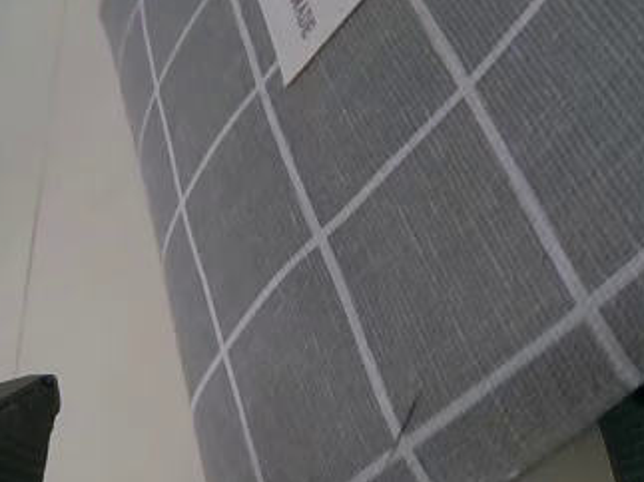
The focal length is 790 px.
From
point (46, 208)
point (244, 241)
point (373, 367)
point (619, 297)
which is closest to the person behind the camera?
point (619, 297)

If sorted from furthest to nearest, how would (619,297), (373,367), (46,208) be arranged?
(46,208) > (373,367) > (619,297)

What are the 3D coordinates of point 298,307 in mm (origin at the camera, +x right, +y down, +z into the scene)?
(-4, 11, 129)

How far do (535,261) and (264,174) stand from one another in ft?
0.211

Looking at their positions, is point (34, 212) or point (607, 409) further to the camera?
point (34, 212)

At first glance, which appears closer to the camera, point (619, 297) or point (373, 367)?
point (619, 297)

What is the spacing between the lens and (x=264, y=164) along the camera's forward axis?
14.7 centimetres

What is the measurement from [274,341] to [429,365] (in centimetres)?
3.7

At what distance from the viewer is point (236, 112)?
159 mm

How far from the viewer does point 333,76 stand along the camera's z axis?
0.136 m

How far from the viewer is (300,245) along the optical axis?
0.132 m

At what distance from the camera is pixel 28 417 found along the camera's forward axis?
88mm

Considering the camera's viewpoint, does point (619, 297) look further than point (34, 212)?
No

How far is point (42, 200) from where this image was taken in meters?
0.349

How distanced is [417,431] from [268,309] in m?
0.042

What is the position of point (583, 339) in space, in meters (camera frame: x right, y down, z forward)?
(0.028, 0.011, 0.087)

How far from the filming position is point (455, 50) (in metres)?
0.114

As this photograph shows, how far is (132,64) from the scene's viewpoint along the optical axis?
0.699 feet

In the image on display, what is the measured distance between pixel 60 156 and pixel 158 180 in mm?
176

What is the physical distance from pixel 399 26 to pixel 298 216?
3.3cm

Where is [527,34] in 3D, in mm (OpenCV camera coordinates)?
(25, -26, 105)

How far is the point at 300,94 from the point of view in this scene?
0.466ft
